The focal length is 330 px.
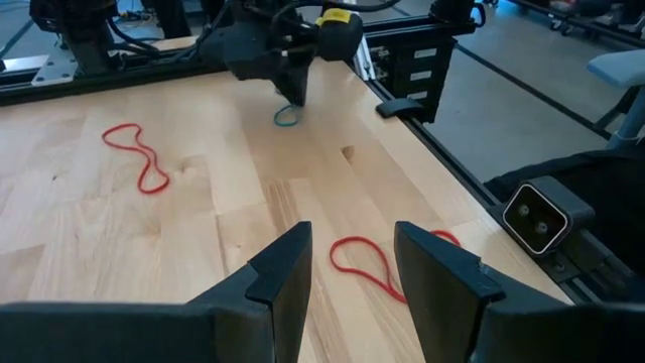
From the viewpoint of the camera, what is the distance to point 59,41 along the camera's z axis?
0.52 meters

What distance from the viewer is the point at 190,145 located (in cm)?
37.1

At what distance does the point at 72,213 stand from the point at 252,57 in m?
0.22

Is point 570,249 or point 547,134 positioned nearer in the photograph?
point 570,249

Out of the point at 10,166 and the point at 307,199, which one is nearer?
the point at 307,199

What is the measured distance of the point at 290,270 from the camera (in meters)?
0.07

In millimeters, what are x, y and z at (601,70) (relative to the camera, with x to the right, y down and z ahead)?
(522, -217, 611)

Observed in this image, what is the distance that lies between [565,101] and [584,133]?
1.131 ft

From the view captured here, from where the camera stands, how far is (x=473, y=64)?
2.38m

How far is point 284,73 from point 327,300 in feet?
0.82

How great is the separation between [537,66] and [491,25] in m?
0.87

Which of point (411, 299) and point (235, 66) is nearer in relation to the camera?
point (411, 299)

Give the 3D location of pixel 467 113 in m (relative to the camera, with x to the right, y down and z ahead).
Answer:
(0.824, -0.414, 1.890)

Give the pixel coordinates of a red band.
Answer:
[368,267]

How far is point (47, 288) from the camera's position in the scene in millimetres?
243

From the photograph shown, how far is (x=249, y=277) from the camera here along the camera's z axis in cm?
6.7

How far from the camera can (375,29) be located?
22.62 inches

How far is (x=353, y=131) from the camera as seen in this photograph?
1.268 ft
